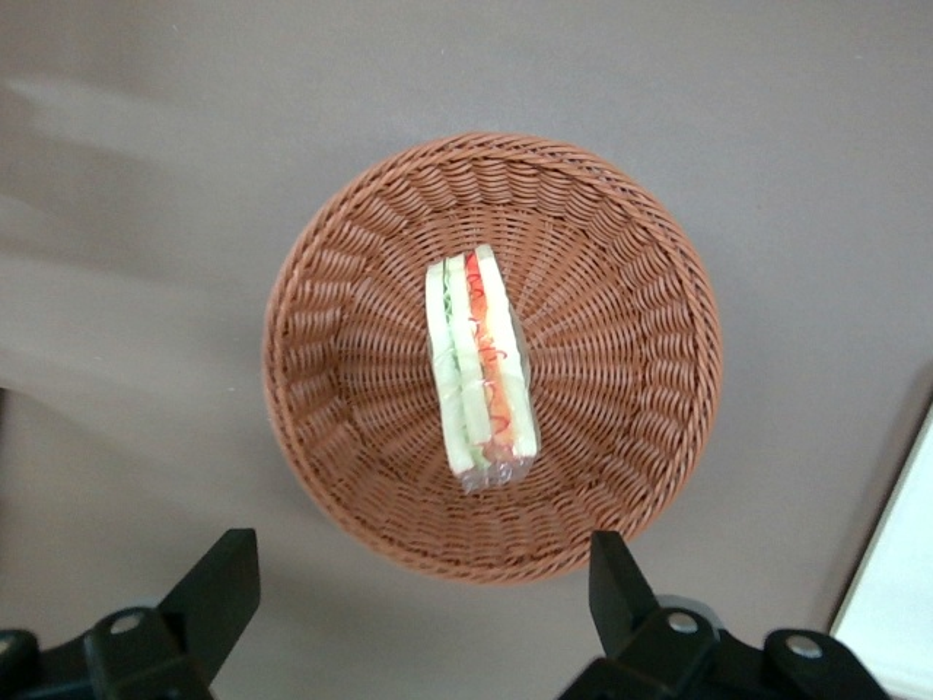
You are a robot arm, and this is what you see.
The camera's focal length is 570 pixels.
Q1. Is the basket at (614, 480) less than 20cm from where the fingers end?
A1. no

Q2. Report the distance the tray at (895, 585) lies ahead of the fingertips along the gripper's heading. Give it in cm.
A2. about 24.1cm

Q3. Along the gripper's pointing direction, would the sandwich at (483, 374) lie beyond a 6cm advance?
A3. yes

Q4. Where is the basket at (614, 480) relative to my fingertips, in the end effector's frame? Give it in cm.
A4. right: 11.4cm, down: 7.2cm, forward: 22.3cm

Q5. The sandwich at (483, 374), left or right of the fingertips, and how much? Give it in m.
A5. right: 0.020m

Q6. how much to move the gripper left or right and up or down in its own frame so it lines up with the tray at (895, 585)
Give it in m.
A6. right: 0.338m, down: 0.164m

